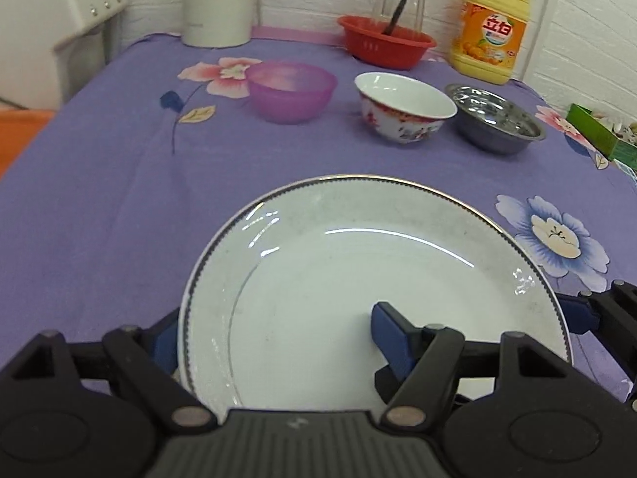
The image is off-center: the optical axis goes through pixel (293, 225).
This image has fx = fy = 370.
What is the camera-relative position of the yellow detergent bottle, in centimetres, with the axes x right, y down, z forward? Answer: [37.4, -37.3, 57.6]
